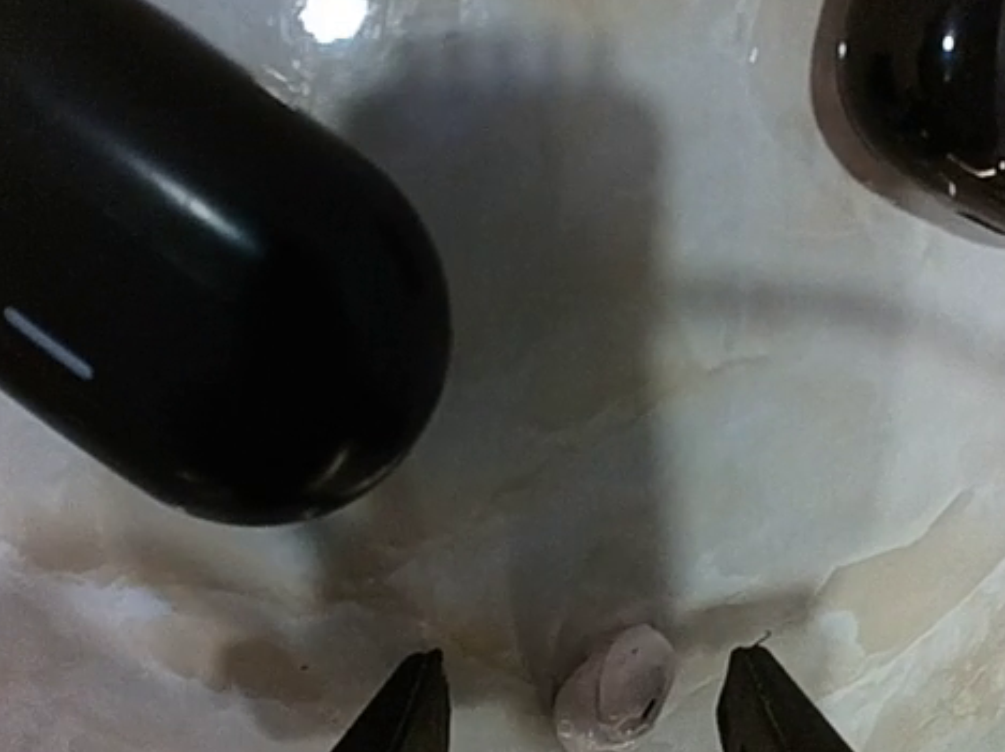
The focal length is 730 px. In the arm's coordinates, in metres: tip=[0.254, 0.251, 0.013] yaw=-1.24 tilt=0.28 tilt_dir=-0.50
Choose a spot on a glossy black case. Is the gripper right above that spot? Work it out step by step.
Glossy black case: at (142, 243)
Spot straight below the gripper: (585, 682)
Gap right in the picture ≈ -0.040 m
Gap up in the picture ≈ 0.066 m
Picture right, in the arm's axes = (cos(yaw), sin(yaw)) = (cos(-1.24), sin(-1.24)) = (0.325, -0.946)
Picture up, in the arm's axes = (-sin(yaw), cos(yaw)) = (0.946, 0.325)
Move = gap right × picture right + gap up × picture up = -0.040 × (0.325, -0.946) + 0.066 × (0.946, 0.325) = (0.049, 0.059) m
Goal = tip + move = (0.254, 0.251) + (0.049, 0.059) = (0.303, 0.310) m
Distance to move = √(0.049² + 0.059²) = 0.077 m
Lined up (within 0.02 m)? 0.077 ≥ 0.02, so no
